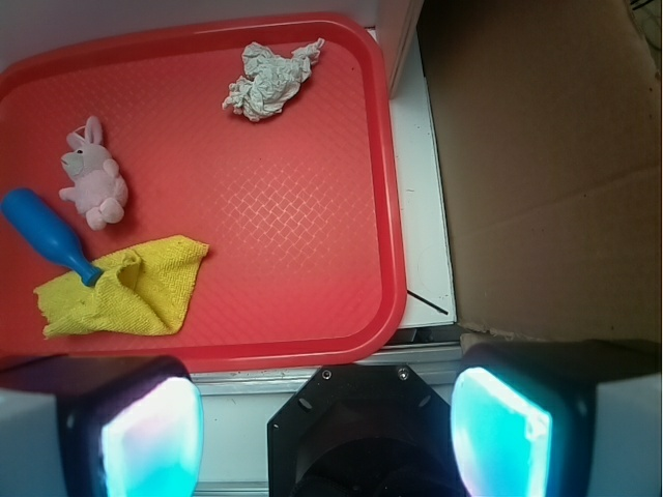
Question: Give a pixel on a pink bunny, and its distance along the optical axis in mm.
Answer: (92, 178), 267 mm

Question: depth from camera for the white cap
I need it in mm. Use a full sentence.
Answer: I can't spot any white cap.

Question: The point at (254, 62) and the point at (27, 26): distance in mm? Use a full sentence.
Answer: The direct distance between the point at (254, 62) and the point at (27, 26) works out to 219 mm.

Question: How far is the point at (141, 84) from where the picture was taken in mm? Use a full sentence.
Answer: Along the camera's viewing axis, the point at (141, 84) is 309 mm out.

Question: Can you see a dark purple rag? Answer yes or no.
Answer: no

